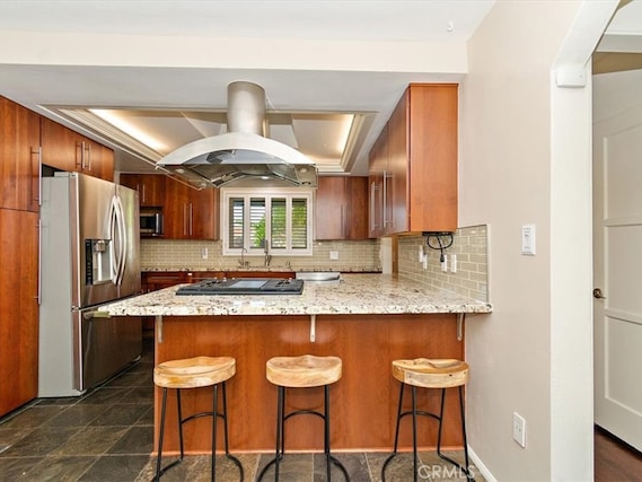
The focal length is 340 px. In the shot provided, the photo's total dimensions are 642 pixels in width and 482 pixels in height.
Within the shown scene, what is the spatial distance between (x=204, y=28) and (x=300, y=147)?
2.12m

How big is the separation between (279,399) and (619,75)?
268cm

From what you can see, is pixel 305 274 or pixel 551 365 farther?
pixel 305 274

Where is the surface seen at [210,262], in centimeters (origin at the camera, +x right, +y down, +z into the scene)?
(-168, 33, 519)

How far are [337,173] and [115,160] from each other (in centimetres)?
283

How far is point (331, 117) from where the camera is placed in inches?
123

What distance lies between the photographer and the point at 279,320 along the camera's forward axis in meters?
2.02

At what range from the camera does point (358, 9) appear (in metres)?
1.74

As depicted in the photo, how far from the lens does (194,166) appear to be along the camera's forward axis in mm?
2201

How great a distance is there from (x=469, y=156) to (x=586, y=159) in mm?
717

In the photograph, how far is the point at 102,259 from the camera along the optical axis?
3099 millimetres

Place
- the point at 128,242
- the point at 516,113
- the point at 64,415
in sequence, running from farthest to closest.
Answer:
the point at 128,242 > the point at 64,415 > the point at 516,113

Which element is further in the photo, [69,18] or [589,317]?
[69,18]

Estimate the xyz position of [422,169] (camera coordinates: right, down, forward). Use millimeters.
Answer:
(650, -454, 2138)

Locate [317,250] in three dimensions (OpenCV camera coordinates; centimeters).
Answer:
(-5, 14, 520)

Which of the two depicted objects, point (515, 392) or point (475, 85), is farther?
point (475, 85)

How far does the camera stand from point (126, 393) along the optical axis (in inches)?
115

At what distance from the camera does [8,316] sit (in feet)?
8.18

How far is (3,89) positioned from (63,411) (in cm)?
233

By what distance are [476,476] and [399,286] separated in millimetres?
1261

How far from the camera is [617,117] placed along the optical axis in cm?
214

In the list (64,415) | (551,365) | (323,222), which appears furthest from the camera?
(323,222)

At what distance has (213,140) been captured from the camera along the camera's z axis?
2009 mm
